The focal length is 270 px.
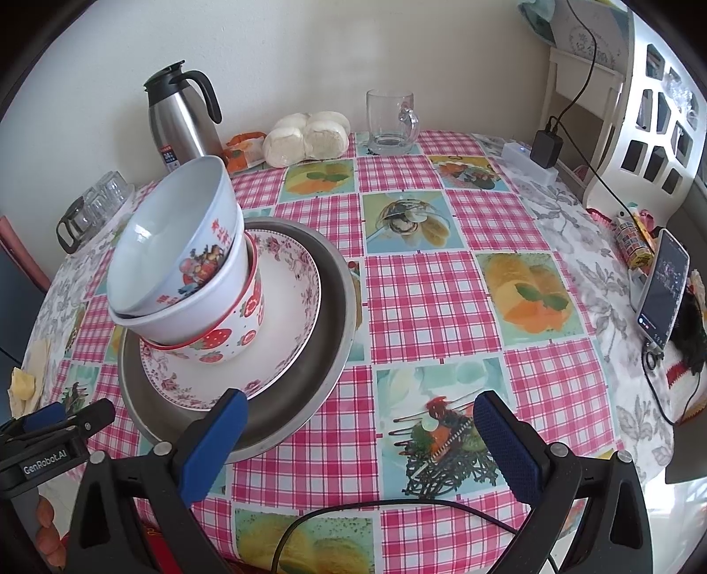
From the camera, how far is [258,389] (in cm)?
17.2

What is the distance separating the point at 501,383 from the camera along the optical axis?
0.21 m

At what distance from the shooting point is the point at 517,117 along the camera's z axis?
18.08 inches

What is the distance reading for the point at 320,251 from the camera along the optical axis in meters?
0.23

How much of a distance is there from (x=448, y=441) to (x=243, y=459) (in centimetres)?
15.6

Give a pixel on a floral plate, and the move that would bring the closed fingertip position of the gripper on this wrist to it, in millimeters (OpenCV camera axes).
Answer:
[287, 309], offset (-63, -38, 104)

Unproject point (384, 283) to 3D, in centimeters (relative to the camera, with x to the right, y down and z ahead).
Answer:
(2.7, -2.9, 28.1)

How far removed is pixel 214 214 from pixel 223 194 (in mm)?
14

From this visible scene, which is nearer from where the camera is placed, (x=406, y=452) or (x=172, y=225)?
(x=172, y=225)

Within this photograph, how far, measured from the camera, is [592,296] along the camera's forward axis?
250mm

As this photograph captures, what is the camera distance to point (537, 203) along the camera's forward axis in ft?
1.13

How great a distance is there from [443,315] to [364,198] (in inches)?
8.11

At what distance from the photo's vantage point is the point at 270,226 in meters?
0.26

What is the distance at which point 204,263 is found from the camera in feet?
0.40

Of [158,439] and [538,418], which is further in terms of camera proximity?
[538,418]

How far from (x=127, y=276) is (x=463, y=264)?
1.048 feet

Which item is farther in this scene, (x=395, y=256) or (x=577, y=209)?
(x=577, y=209)

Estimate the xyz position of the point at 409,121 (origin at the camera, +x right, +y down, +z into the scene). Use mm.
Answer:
(86, -316, 366)

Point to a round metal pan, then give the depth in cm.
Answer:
(327, 336), 19.6 cm
